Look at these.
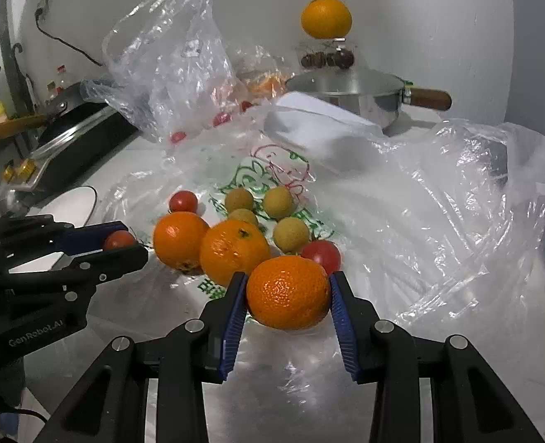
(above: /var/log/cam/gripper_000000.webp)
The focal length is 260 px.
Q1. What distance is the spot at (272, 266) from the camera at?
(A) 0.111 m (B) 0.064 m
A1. (A) 0.111 m

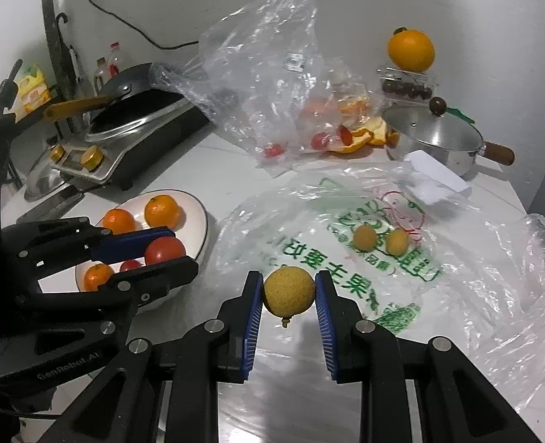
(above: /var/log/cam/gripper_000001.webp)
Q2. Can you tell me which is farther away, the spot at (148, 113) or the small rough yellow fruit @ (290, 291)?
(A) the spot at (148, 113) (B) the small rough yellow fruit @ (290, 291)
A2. (A) the spot at (148, 113)

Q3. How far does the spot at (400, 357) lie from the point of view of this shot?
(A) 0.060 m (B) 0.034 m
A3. (A) 0.060 m

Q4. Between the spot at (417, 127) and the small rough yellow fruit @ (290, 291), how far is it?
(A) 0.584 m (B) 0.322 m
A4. (B) 0.322 m

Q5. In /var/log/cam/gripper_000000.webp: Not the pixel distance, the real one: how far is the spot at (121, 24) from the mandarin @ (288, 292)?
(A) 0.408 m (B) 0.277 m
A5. (A) 0.408 m

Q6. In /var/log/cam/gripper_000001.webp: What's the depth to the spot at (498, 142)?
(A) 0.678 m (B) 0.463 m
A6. (B) 0.463 m

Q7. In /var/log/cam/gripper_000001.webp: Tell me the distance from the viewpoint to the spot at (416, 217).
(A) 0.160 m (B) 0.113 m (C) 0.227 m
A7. (C) 0.227 m

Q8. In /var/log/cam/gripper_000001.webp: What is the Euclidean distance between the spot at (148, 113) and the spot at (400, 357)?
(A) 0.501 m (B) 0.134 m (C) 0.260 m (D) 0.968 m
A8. (A) 0.501 m

